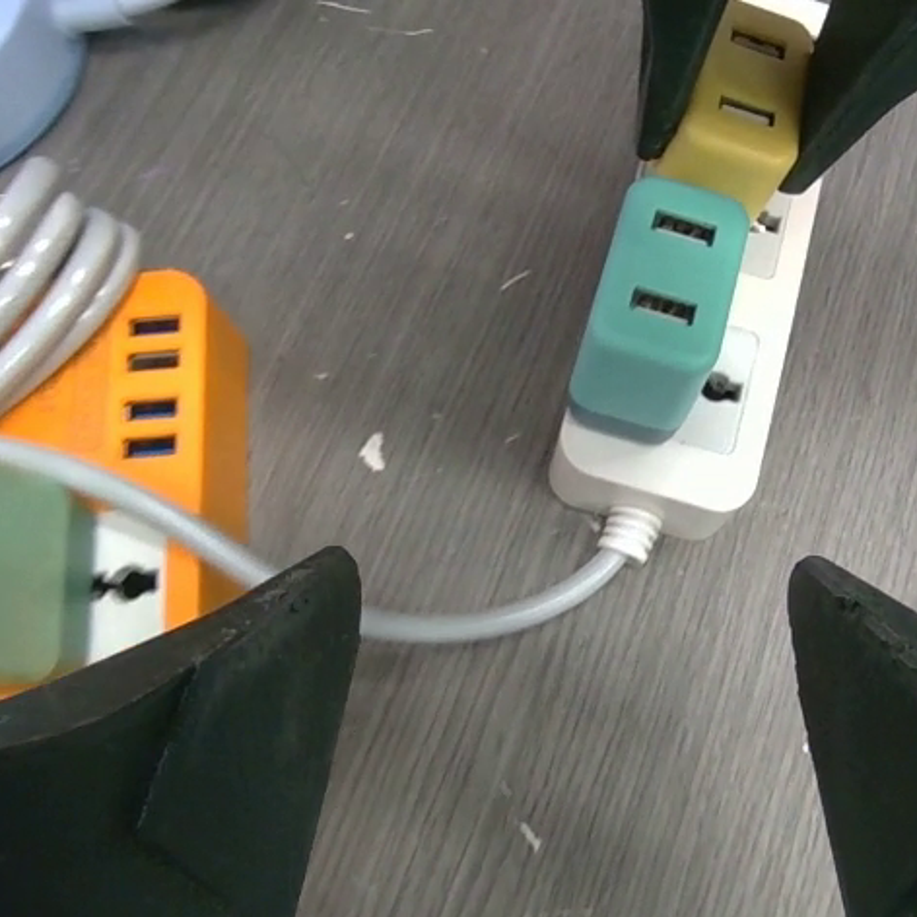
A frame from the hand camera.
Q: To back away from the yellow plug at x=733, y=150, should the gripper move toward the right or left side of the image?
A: Left
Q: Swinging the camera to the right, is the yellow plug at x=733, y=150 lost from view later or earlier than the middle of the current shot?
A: Later
